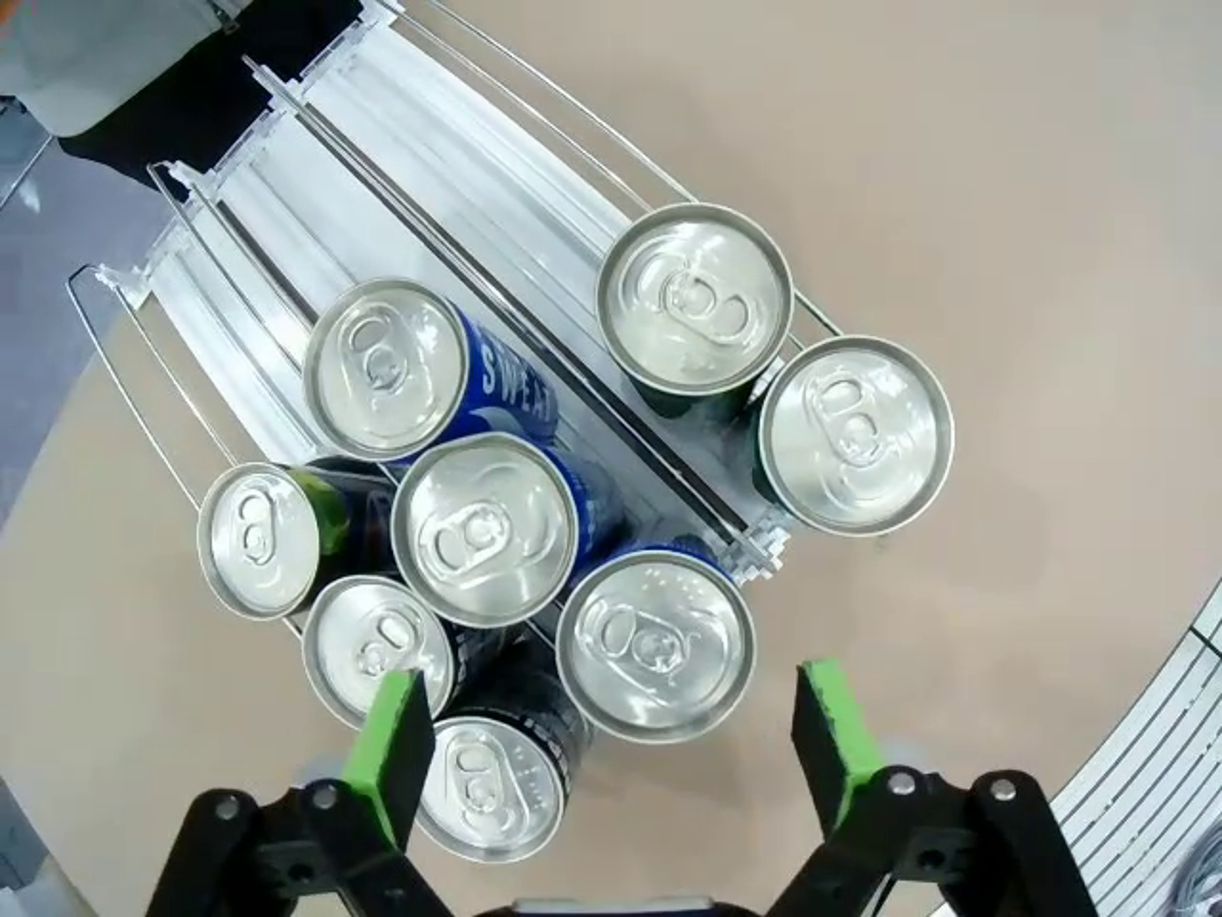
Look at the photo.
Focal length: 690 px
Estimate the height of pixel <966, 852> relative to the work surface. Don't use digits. twenty-two centimetres
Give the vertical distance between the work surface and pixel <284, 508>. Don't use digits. twelve centimetres
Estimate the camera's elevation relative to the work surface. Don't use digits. thirty-two centimetres
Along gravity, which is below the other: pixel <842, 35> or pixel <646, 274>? pixel <842, 35>
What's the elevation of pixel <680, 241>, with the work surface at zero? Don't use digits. fourteen centimetres
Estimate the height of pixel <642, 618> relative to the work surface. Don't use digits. fourteen centimetres
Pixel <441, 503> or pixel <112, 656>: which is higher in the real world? pixel <441, 503>
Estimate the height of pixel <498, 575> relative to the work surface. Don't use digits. fourteen centimetres
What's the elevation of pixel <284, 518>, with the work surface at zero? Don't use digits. twelve centimetres
